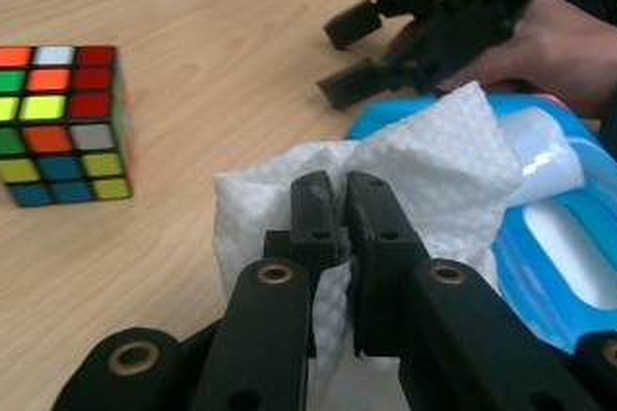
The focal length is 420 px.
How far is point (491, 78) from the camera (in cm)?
26.1
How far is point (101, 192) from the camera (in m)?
0.213
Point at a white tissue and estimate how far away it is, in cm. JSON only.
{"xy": [441, 154], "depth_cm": 10.6}
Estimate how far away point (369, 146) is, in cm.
11.6
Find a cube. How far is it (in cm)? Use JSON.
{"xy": [49, 121], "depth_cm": 17.5}
